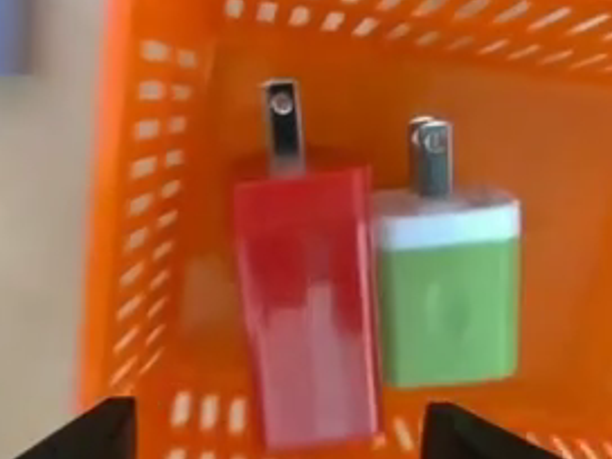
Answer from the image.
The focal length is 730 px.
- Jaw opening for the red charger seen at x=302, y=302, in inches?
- 1.0 in.
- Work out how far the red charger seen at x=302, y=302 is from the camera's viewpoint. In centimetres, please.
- 14.1 cm.
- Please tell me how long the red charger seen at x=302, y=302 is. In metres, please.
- 0.060 m.
